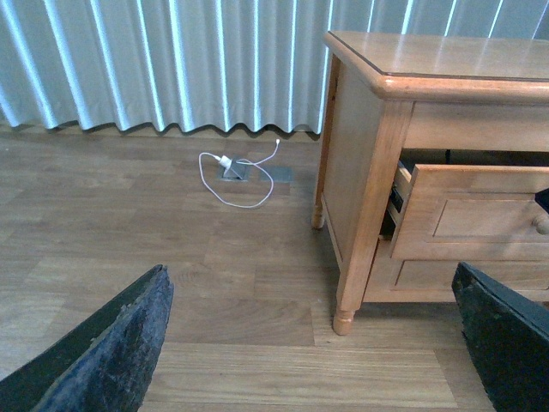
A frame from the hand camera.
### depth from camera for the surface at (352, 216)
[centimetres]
approximately 54.5 centimeters

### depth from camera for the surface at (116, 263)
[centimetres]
approximately 85.2 centimeters

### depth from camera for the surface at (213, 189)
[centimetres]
approximately 116.0 centimeters

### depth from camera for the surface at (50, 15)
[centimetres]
approximately 121.0 centimeters

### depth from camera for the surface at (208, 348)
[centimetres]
approximately 66.1 centimeters

